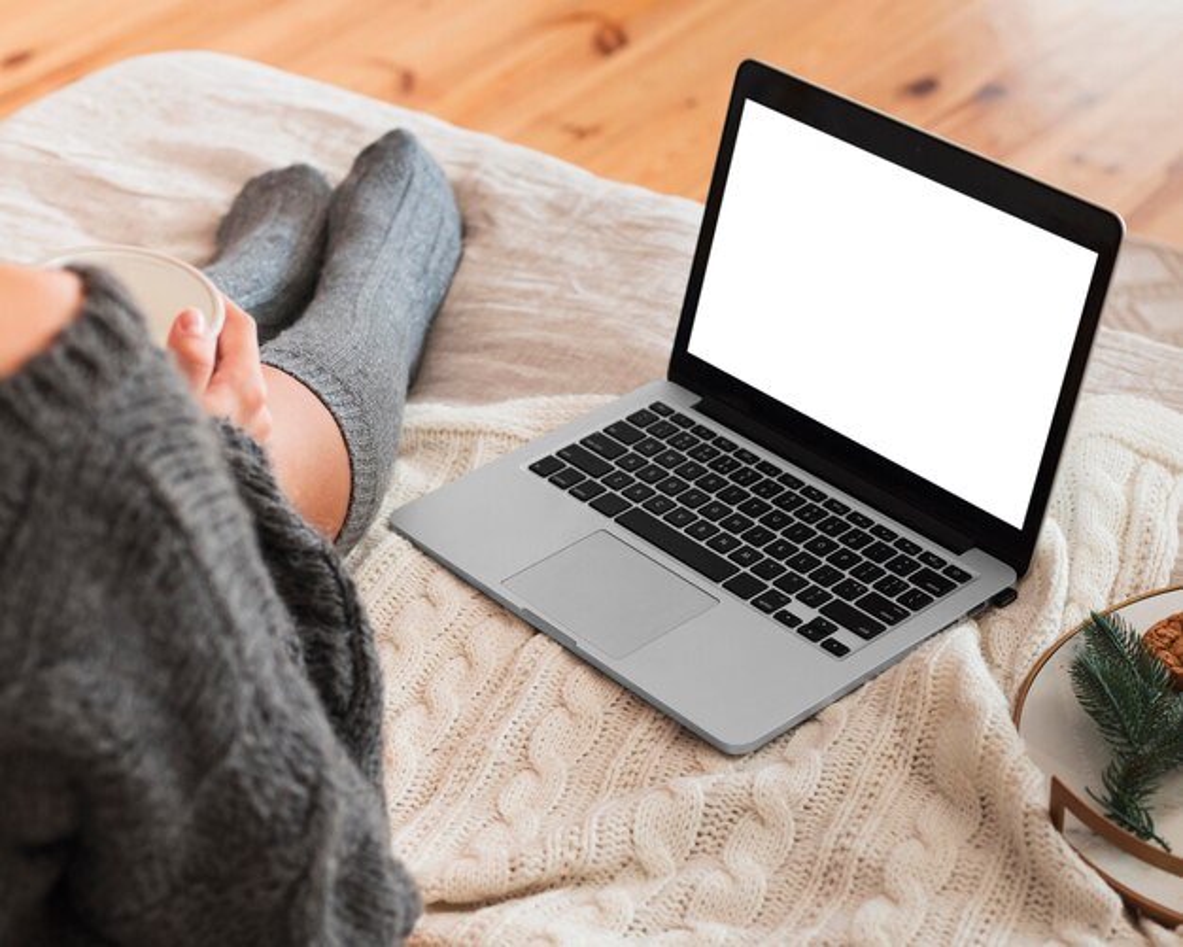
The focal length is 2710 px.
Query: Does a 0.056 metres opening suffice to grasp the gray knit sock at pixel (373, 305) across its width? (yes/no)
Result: No
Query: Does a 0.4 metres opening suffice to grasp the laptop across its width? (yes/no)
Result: Yes
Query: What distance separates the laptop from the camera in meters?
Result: 1.67
